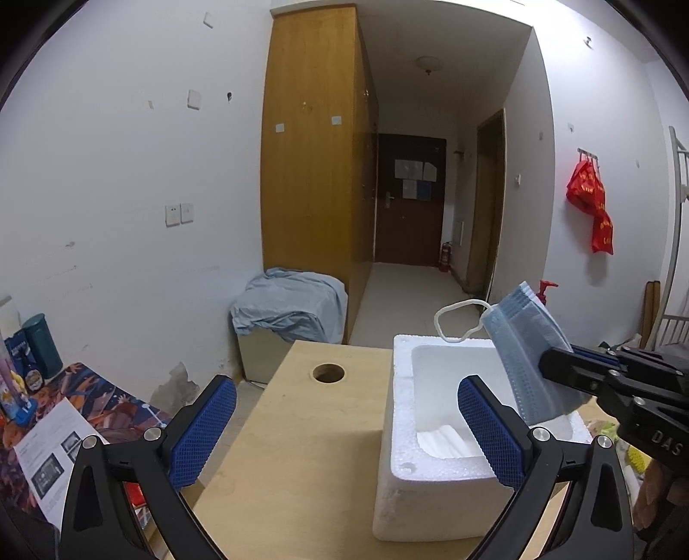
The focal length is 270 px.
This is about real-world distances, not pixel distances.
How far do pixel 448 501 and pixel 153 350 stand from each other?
1.060m

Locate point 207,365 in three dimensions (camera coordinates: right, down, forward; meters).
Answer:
(-0.695, 0.329, 1.175)

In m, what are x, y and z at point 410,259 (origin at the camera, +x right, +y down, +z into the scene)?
(1.024, -0.639, 4.096)

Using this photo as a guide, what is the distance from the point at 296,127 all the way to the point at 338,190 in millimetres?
506

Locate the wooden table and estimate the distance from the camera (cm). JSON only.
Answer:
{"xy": [302, 452], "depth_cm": 31.4}

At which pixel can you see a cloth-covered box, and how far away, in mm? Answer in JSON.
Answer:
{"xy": [293, 315], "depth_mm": 1294}

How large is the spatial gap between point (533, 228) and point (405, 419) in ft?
6.197

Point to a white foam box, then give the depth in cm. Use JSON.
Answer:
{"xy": [431, 465], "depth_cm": 13.9}

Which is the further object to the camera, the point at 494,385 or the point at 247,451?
the point at 247,451

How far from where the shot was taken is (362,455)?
1.030ft

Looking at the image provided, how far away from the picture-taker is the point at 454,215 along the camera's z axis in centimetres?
367.1

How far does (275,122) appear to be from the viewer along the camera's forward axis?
137.2cm

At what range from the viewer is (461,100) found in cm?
257.2

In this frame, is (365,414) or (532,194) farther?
(532,194)

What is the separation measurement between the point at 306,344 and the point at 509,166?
224.6 centimetres

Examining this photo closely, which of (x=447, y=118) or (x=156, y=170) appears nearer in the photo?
(x=156, y=170)

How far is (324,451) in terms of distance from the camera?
0.318 m

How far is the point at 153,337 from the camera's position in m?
0.811

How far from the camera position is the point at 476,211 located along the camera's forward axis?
102.31 inches

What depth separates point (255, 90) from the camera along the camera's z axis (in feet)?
3.884

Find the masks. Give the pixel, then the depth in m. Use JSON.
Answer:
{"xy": [528, 353], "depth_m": 0.131}
